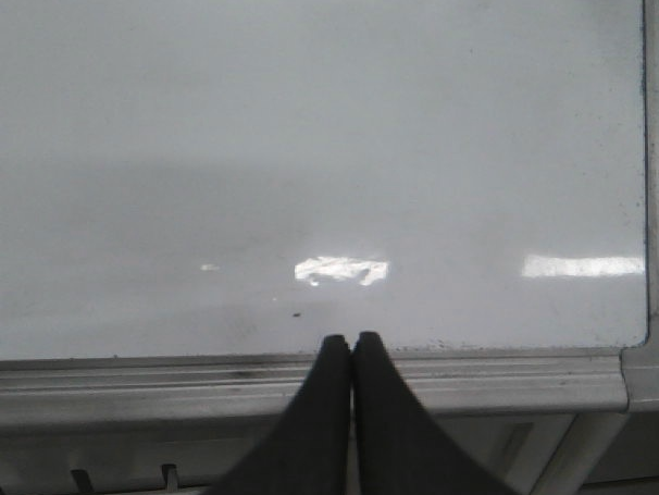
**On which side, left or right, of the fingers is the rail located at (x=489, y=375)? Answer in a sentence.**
To line up with the rail located at (x=489, y=375), the gripper must shift right.

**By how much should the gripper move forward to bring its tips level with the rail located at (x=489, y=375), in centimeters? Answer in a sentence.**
For the fingertips to be even with the rail located at (x=489, y=375), the arm must advance 4.4cm.

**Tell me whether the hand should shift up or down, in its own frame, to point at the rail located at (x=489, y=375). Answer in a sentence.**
In the end effector's frame, pointing straight at the rail located at (x=489, y=375) requires the gripper to move down.

